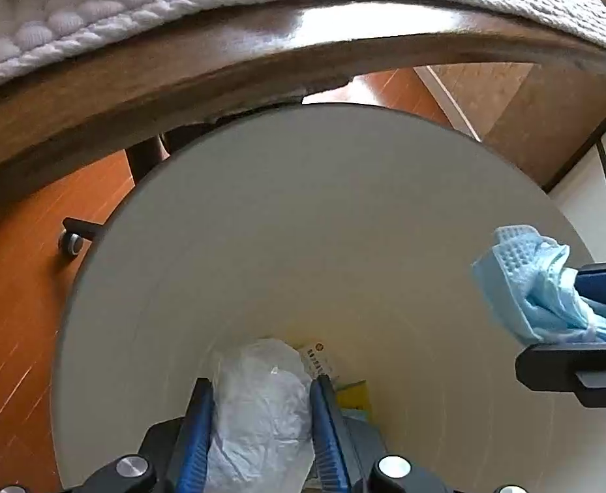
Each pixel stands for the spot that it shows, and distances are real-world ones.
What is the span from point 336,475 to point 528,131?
4.214 feet

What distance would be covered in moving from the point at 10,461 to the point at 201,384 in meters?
0.85

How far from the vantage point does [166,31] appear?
0.07 m

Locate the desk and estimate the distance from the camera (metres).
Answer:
[147,66], 0.067 metres

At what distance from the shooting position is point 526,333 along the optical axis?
10.6 cm

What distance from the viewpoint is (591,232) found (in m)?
0.82

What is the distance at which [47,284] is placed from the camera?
795 mm

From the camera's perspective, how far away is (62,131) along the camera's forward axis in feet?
0.20

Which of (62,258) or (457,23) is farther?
(62,258)

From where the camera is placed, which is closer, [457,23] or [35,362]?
[457,23]

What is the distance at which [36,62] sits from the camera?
6.0cm

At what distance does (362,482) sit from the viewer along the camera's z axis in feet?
0.23

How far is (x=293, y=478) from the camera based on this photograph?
0.312 ft

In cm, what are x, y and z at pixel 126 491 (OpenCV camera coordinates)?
(-3.1, 4.4, 5.8)

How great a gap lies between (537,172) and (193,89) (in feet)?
4.40

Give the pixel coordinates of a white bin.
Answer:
(394,197)

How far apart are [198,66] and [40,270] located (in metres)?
0.95

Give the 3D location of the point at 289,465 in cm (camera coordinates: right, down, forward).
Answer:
(-0.2, 5.7, 9.4)

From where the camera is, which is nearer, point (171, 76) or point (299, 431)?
point (171, 76)
